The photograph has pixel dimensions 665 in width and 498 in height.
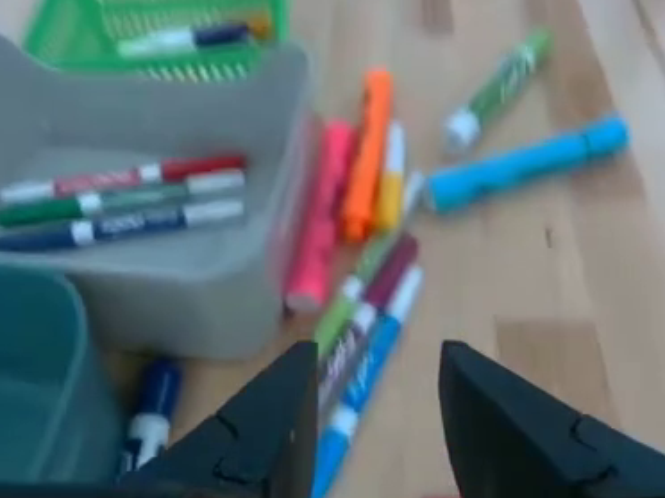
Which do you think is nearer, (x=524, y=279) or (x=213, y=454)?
(x=213, y=454)

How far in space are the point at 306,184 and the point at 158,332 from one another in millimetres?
105

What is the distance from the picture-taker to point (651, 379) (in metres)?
0.253

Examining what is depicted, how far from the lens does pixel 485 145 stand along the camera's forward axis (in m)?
0.345

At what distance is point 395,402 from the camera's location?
0.254m

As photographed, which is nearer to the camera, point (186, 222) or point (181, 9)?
point (186, 222)

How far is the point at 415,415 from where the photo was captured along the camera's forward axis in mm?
250

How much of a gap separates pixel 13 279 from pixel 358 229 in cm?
15.8

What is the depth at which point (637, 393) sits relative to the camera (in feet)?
0.820

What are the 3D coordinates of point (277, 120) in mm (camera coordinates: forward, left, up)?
(315, 30, 69)

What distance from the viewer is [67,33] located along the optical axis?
0.372 m

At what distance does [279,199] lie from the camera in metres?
0.224

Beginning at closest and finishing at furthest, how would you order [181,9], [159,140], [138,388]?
[138,388]
[159,140]
[181,9]

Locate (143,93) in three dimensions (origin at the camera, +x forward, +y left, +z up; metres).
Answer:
(0.317, 0.103, 0.084)

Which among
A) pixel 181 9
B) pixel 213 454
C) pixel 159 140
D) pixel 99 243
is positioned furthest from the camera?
pixel 181 9

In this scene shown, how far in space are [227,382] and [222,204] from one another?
0.326 feet

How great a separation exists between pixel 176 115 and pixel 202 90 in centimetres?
2.6

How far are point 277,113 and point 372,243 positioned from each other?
0.086 metres

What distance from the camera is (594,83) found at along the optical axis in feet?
1.224

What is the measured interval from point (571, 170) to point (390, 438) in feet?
0.616

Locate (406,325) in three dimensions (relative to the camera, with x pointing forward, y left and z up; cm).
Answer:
(27.6, -3.5, -3.7)

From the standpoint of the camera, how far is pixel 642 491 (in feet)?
0.184

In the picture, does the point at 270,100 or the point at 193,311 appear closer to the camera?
the point at 193,311
